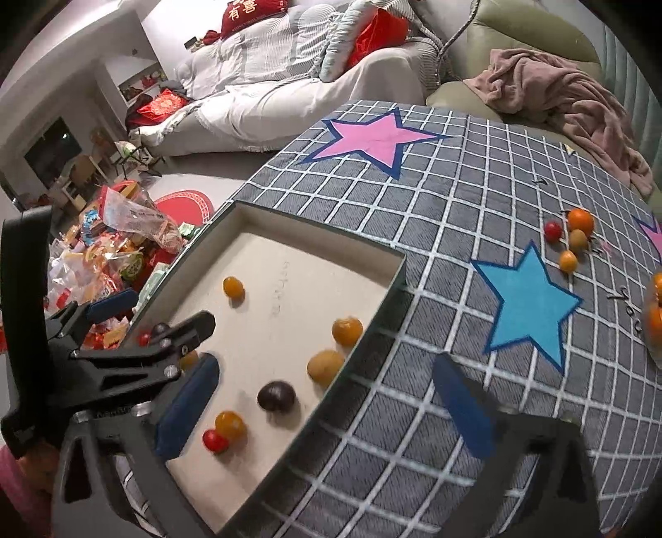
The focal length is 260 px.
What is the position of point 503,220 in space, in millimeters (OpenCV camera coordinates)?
(194, -68, 221)

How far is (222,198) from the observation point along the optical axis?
4.524 ft

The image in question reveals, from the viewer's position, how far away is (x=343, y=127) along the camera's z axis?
0.395 metres

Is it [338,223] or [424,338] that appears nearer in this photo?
[424,338]

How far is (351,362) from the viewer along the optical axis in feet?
0.551

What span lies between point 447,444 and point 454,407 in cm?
9.2

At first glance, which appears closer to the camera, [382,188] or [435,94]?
[382,188]

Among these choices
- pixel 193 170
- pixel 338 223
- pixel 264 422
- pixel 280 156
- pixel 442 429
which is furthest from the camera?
pixel 193 170

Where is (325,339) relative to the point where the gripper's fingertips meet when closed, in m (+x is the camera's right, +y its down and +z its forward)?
(0.000, 0.008, 0.070)

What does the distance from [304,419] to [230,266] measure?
0.576 ft

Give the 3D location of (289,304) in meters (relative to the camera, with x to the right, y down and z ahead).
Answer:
(-0.031, 0.019, 0.222)

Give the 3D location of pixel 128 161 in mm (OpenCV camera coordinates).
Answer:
(-1852, -1153, 1665)

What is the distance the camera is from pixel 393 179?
287mm

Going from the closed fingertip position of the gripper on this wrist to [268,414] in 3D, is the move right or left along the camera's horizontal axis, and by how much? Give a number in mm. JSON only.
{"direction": "left", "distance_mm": 45}

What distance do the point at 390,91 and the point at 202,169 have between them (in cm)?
161.3

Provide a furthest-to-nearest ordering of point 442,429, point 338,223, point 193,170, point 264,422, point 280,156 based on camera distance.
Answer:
point 193,170
point 280,156
point 338,223
point 264,422
point 442,429

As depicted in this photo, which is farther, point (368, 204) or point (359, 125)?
point (359, 125)

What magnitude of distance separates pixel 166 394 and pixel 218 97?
6.084ft

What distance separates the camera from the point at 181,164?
1.951 metres

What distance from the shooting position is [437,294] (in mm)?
198

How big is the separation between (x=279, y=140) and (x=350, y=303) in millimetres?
1143

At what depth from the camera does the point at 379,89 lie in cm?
64.1

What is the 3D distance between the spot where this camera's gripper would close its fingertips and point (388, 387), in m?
0.072

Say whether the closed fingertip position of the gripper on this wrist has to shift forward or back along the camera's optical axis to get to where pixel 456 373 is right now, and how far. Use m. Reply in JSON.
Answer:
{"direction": "back", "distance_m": 0.045}

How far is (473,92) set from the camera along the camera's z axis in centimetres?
51.4

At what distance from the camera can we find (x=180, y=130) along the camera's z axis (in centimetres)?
139.4
